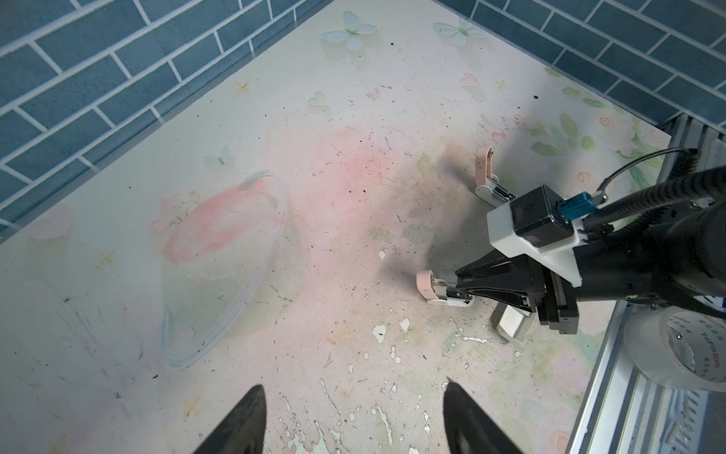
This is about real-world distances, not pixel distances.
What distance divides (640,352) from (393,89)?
0.522 metres

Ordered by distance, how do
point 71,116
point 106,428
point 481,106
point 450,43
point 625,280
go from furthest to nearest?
point 450,43
point 481,106
point 71,116
point 106,428
point 625,280

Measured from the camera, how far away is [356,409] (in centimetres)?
30.0

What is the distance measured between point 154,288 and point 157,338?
0.060 metres

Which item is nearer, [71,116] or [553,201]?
[553,201]

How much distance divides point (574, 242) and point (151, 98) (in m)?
0.572

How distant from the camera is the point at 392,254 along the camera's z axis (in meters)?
0.367

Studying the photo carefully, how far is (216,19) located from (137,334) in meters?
0.462

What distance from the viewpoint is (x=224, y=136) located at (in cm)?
41.1

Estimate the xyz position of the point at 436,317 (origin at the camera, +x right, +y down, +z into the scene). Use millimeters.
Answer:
(112, 90, 343)

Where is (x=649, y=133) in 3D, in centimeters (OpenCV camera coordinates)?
(58.3, -21.0, 50.4)

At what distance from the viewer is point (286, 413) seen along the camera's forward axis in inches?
11.51

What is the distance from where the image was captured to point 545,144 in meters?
0.466

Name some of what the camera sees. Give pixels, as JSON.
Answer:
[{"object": "clear round lid", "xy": [280, 224]}]

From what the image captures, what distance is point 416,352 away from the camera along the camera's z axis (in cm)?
32.6

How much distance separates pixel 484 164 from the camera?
1.218 ft

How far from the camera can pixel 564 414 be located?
318 millimetres

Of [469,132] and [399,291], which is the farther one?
[469,132]
